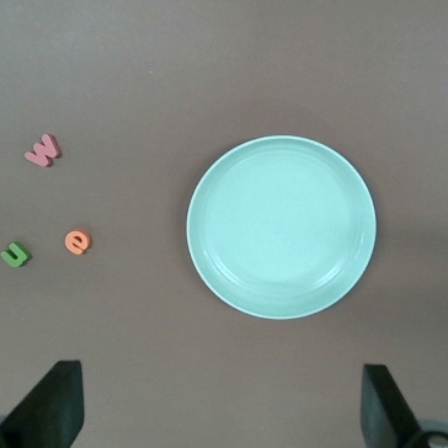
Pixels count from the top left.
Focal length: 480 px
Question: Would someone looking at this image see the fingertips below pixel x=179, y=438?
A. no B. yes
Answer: A.

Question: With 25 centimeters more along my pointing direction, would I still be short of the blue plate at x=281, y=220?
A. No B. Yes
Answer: B.

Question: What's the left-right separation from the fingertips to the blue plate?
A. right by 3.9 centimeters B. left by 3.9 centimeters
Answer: A.

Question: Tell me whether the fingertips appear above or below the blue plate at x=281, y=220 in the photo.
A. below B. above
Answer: A.

